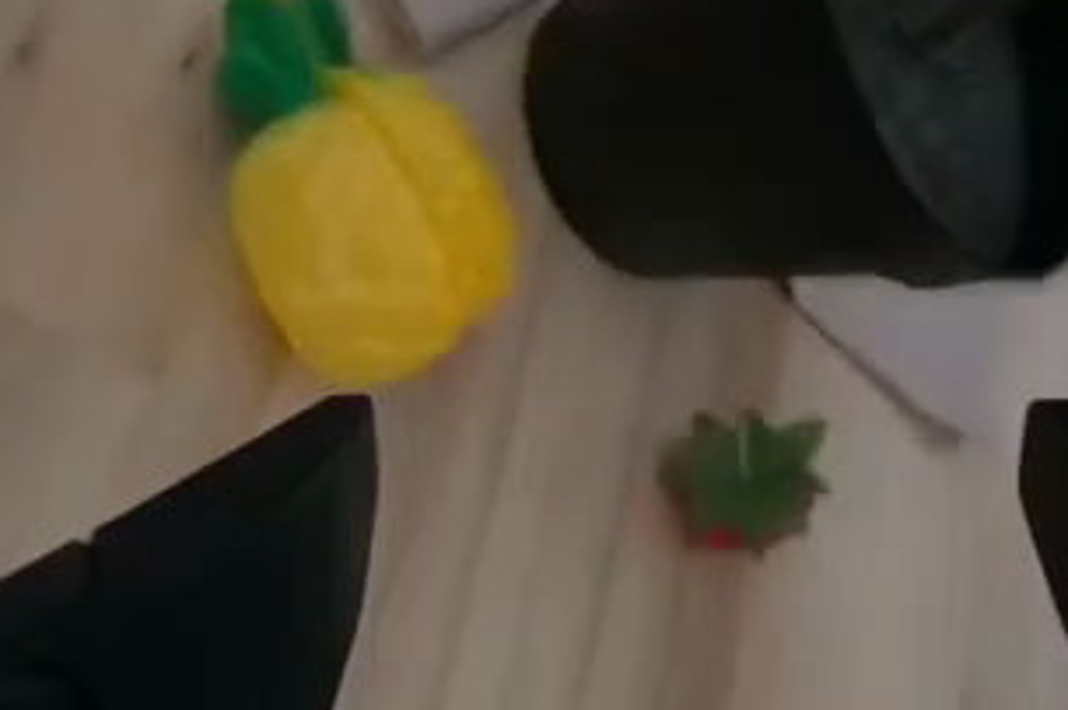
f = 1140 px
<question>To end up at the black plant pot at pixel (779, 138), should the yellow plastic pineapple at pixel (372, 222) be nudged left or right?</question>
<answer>Right</answer>
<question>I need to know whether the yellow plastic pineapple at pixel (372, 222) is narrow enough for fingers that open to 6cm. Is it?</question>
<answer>Yes</answer>
